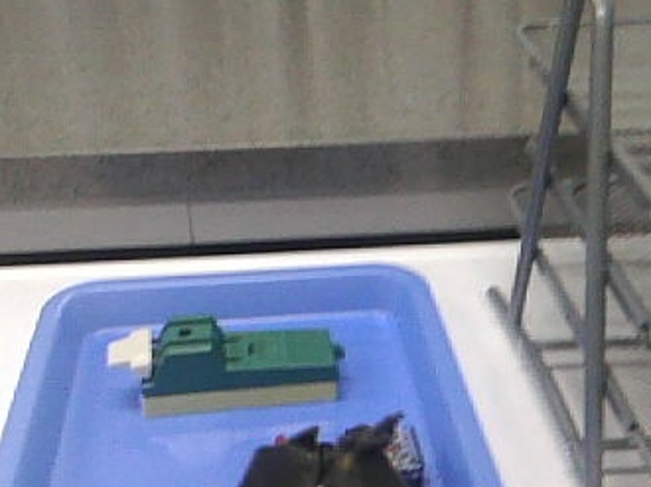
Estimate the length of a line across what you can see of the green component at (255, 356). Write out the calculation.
Actual span ≈ 11.6 cm
Endpoints: (152, 356), (342, 356)
Span in pixels = 342 - 152 = 190 px
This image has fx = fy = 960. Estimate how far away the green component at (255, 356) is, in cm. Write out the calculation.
Distance from the camera = focal length × actual span / span in pixels = 960 × 11.6 / 190 = 58.6 cm
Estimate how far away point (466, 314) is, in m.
0.681
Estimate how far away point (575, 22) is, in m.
0.484
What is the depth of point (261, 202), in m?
0.742
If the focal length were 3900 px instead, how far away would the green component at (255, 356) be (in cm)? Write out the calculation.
Distance from the camera = focal length × actual span / span in pixels = 3900 × 11.6 / 190 = 238.1 cm
